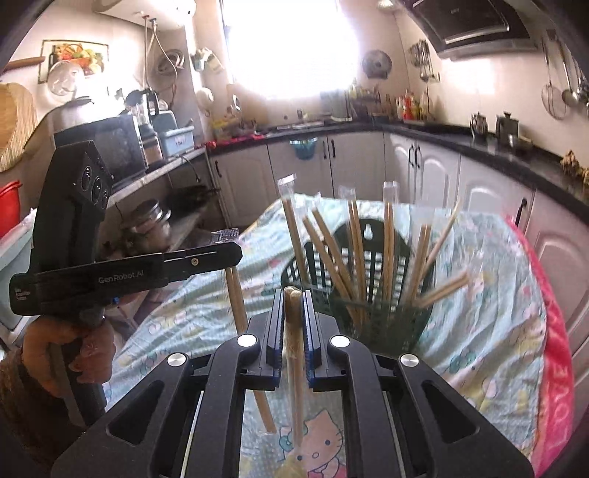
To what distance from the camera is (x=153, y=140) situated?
0.847m

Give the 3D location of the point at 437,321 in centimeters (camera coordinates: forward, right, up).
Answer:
(27.7, 22.1, -12.1)

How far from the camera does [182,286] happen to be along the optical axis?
45.7cm

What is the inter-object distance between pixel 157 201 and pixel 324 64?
182.0 cm

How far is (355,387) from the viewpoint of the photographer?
0.180ft

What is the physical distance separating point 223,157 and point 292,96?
89.1 centimetres

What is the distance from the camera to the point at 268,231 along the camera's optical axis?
0.606 meters

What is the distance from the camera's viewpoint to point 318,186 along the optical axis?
1579 mm

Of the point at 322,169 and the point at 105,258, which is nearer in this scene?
the point at 105,258

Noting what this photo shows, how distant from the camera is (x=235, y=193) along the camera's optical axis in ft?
5.265

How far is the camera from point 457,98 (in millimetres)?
1015

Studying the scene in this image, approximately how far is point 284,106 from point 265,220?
5.216ft

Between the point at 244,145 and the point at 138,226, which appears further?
the point at 244,145

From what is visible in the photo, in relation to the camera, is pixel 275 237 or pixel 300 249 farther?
pixel 275 237

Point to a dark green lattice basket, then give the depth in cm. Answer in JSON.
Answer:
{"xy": [383, 313], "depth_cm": 22.0}

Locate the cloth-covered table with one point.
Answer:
(490, 331)

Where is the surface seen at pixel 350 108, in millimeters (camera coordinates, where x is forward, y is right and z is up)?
(1697, 511, 1172)

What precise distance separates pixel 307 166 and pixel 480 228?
1234mm

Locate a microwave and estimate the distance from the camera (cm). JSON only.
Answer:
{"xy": [118, 151], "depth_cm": 58.9}

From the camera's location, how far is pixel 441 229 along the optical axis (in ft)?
1.520
